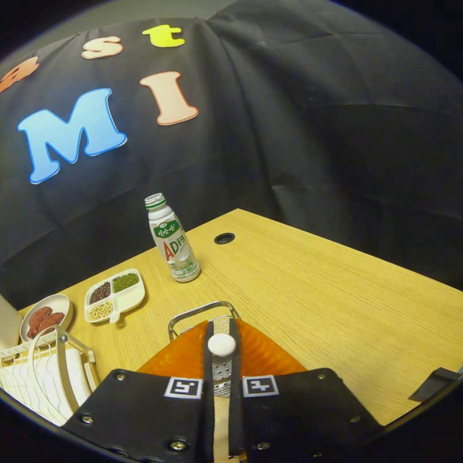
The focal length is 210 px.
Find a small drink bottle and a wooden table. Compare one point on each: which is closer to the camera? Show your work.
Small drink bottle: at (172, 239), depth ≈ 35.5 cm
Wooden table: at (341, 302), depth ≈ 25.6 cm
Comparison: 25.6 < 35.5
Answer: wooden table
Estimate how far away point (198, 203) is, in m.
0.785
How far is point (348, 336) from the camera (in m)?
0.202
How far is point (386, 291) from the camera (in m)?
0.239
